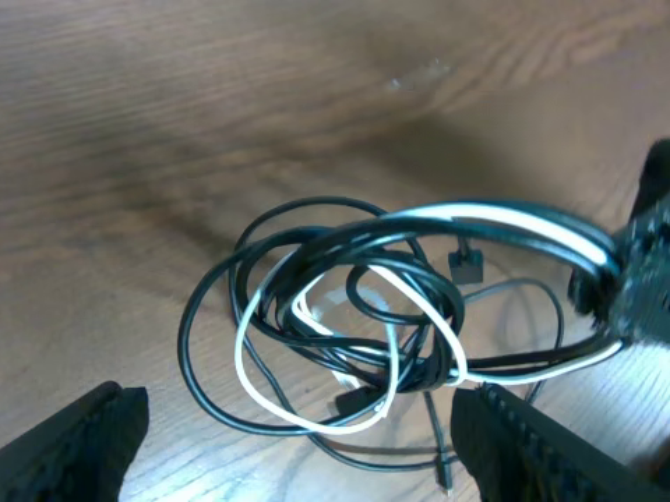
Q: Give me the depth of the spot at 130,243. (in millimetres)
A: I'd say 305mm.
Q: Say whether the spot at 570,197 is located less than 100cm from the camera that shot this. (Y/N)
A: Y
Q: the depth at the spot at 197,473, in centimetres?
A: It's roughly 28.5cm from the lens.
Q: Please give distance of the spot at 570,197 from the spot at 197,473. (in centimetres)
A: Best guess: 44.1cm.
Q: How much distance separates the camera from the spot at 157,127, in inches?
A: Roughly 13.2in from the viewpoint.
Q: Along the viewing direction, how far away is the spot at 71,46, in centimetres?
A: Around 32.4cm.
